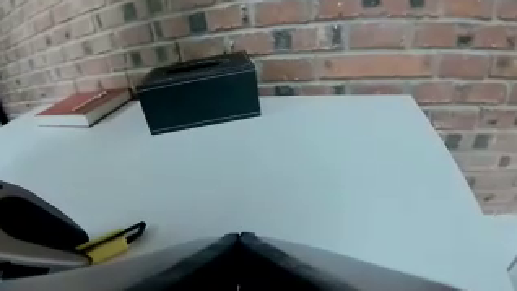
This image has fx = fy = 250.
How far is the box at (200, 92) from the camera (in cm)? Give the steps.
Actual size ~ 19.7 cm
Edges: (139, 103), (256, 82)
Size in the image = sqrt((256 - 139)**2 + (103 - 82)**2) = 119 px
Distance = focal length * actual size / size in the image = 250 * 19.7 / 119 = 41.4 cm
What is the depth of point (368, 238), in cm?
18.6
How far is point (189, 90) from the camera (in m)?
0.388
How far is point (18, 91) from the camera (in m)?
0.822
